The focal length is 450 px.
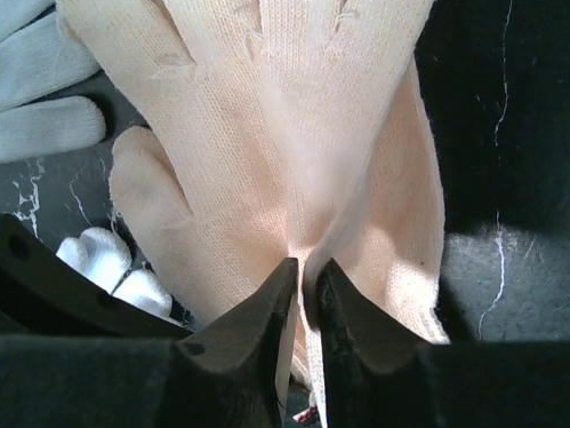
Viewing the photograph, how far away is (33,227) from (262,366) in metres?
0.244

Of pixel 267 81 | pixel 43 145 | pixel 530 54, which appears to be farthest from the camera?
pixel 43 145

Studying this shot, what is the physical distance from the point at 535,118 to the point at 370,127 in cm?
4.9

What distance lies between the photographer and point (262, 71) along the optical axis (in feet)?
0.487

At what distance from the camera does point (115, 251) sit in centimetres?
23.0

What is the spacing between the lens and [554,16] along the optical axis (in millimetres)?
116

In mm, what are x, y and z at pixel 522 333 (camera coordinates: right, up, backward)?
(88, -44, -159)

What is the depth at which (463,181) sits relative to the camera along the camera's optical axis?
0.146m

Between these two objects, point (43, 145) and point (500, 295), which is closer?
point (500, 295)

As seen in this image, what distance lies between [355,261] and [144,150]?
0.300 ft

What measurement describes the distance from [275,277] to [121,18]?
10.3cm

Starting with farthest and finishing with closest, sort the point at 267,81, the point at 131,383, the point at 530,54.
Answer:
the point at 267,81, the point at 530,54, the point at 131,383

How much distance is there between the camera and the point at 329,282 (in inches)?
4.55

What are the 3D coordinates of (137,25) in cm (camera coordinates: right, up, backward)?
(-5.0, 6.4, -15.4)

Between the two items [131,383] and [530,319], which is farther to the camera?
[530,319]

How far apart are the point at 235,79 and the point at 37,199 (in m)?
0.159

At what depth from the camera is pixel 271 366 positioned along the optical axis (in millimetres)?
75

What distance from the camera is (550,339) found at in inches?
6.12

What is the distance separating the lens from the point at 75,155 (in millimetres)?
223

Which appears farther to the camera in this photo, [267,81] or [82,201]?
[82,201]

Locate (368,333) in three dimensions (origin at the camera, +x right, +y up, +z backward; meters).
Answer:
(0.015, -0.022, -0.082)

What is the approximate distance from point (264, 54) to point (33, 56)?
0.380 feet

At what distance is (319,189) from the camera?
0.488 feet
